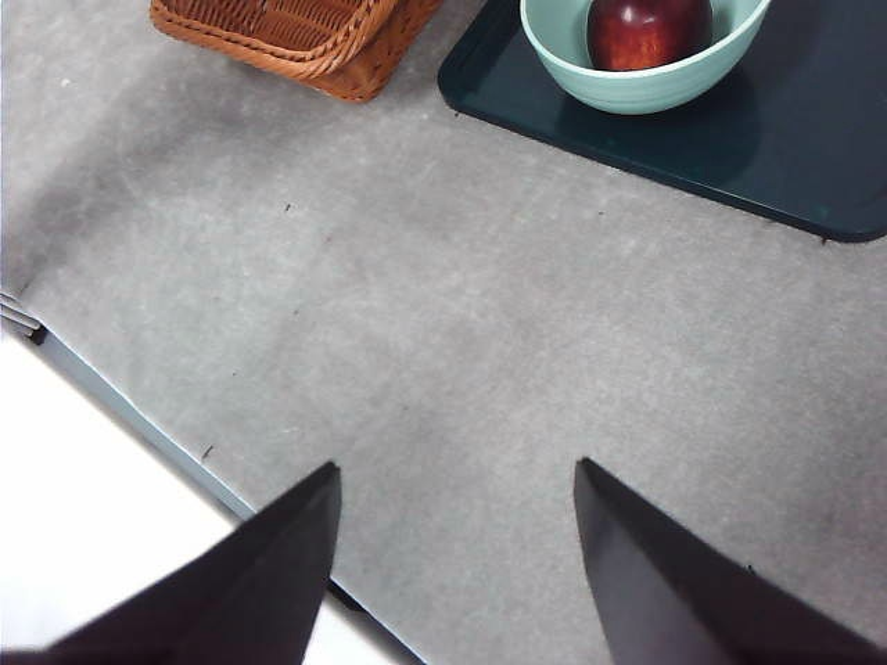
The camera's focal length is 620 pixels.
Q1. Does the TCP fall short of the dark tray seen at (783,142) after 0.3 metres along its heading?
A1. no

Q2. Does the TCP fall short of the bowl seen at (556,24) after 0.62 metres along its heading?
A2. no

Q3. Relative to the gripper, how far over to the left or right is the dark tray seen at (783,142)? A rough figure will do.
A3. 16 centimetres right

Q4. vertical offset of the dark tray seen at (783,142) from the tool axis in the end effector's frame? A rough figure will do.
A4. 5 centimetres up

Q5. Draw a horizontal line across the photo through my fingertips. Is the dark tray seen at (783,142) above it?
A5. yes

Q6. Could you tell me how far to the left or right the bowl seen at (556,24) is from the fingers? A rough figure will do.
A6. 5 centimetres right

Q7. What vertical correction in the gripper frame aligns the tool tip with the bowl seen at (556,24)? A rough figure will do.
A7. 10 centimetres up

